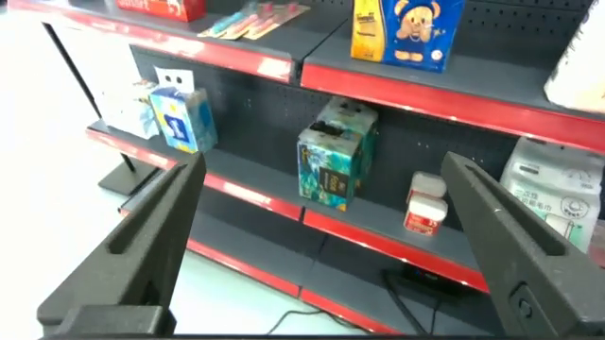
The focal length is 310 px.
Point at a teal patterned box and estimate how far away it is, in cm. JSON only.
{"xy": [347, 114], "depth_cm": 77.3}
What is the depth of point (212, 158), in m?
0.94
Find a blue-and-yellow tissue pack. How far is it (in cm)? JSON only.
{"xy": [404, 28], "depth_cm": 47.6}
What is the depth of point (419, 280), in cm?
101.1
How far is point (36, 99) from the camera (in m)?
2.07
